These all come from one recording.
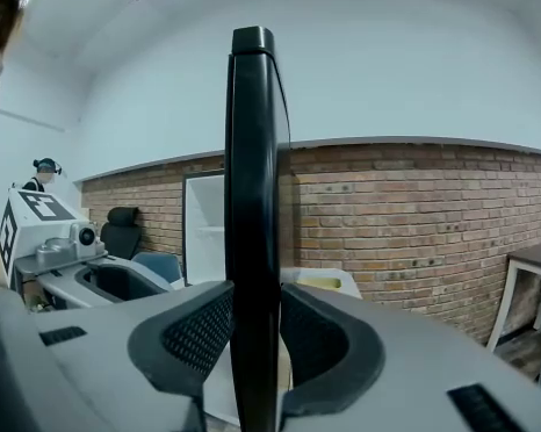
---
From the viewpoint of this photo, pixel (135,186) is 130.4 cm away.
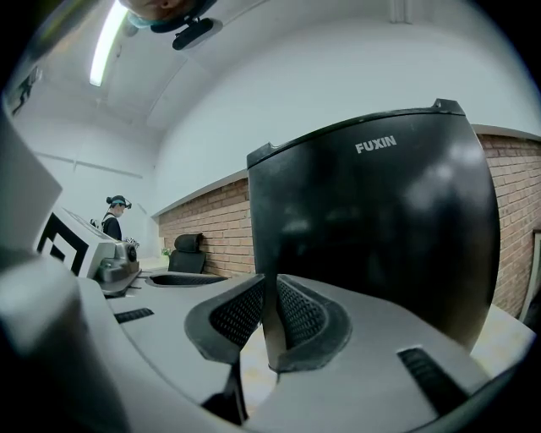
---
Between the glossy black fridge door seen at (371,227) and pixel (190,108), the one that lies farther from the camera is pixel (190,108).
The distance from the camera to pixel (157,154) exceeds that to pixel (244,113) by 110.0 cm.
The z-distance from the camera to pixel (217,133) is 87.3 cm.
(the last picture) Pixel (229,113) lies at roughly 83.3 cm from the camera.
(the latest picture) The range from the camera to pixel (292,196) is 18.2 cm.
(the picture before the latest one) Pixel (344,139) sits 78.3 cm from the camera.
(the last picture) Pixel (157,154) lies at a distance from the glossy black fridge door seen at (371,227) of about 310.0 cm.
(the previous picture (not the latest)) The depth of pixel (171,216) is 119.7 cm.
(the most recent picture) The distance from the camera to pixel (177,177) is 116.9 cm.
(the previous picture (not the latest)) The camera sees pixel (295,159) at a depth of 95.8 cm.
